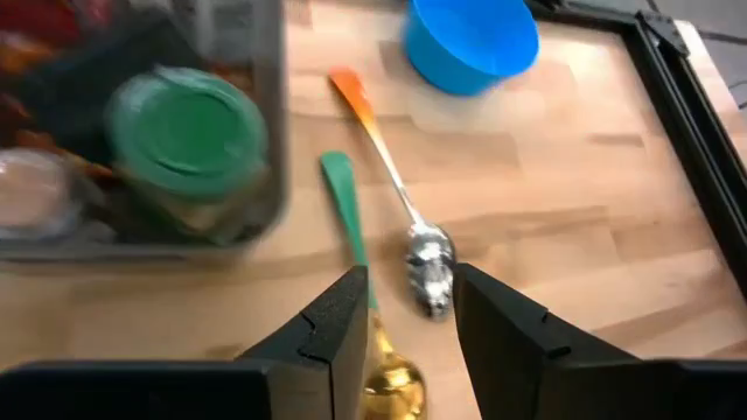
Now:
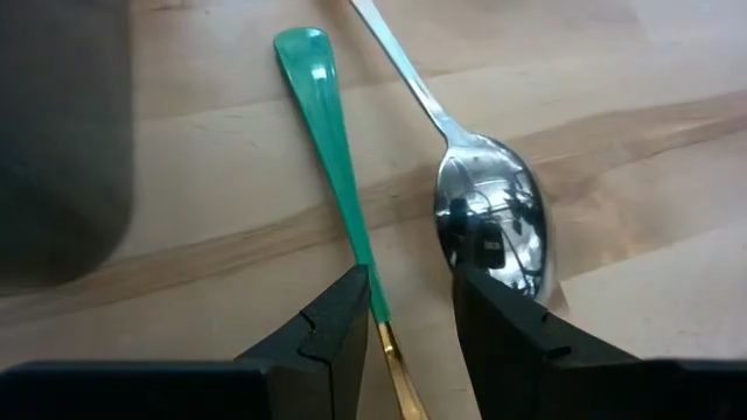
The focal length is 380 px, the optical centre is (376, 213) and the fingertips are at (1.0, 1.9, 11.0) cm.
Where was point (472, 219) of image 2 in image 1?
[422, 262]
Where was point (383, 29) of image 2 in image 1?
[386, 154]
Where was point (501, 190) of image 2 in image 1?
[436, 249]
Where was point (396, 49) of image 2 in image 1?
[391, 166]
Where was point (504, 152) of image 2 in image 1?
[438, 229]
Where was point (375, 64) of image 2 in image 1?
[377, 174]
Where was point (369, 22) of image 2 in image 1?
[379, 150]
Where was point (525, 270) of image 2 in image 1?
[446, 294]
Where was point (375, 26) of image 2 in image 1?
[382, 152]
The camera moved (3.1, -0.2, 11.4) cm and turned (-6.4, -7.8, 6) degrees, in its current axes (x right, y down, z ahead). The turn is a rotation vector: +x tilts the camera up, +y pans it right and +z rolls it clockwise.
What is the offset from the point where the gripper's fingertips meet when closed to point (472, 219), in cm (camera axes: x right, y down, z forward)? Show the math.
Match in image 1: (422, 262)
Lens distortion: small
Without the rotation = (422, 262) rotated by (6.4, 7.8, -6) degrees = (478, 212)
Parallax in y = 212 − 219 = -7 px, too small to triangulate
Depth ≈ 11.4 cm
Right of the camera = (x − centre x) × depth ÷ focal length = (472 − 376) × 11.4 ÷ 380 = 2.9 cm
Down from the camera = (y − centre y) × depth ÷ focal length = (219 − 213) × 11.4 ÷ 380 = 0.2 cm
Offset = (right, down, depth) − fingertips = (2.9, 0.2, 11.4) − (1.0, 1.9, 11.0) = (1.9, -1.7, 0.4) cm
Between the fingers? maybe
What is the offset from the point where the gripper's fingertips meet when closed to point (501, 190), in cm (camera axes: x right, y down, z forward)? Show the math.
Match in image 1: (436, 249)
Lens distortion: small, but the parallax is too slight for a reliable depth
Depth ≈ 11.6 cm
Right of the camera = (x − centre x) × depth ÷ focal length = (501 − 376) × 11.6 ÷ 380 = 3.8 cm
Down from the camera = (y − centre y) × depth ÷ focal length = (190 − 213) × 11.6 ÷ 380 = -0.7 cm
Offset = (right, down, depth) − fingertips = (3.8, -0.7, 11.6) − (1.0, 1.9, 11.0) = (2.8, -2.6, 0.6) cm
Between the fingers? no
